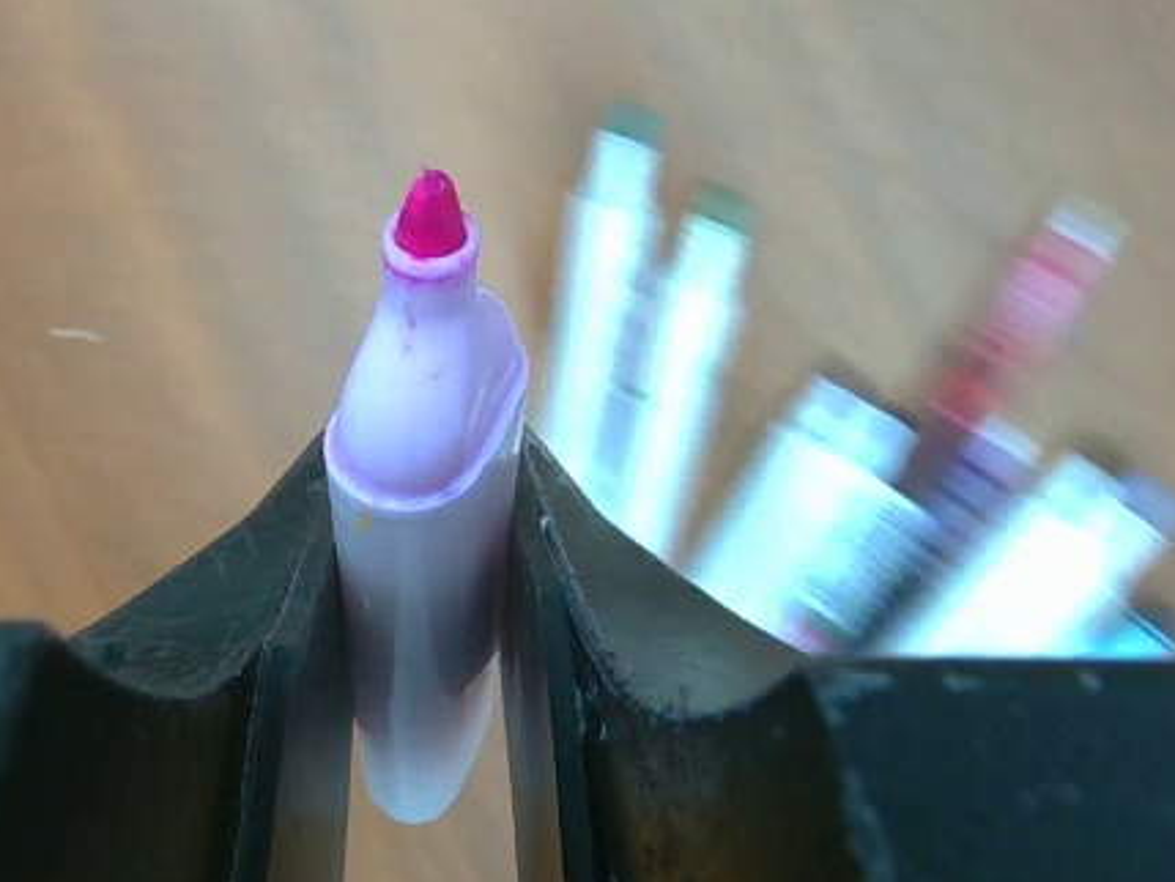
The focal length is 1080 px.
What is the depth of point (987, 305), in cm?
20.8
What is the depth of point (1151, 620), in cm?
21.2
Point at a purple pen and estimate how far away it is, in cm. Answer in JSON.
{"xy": [431, 409], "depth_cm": 9.2}
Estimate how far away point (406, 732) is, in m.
0.124
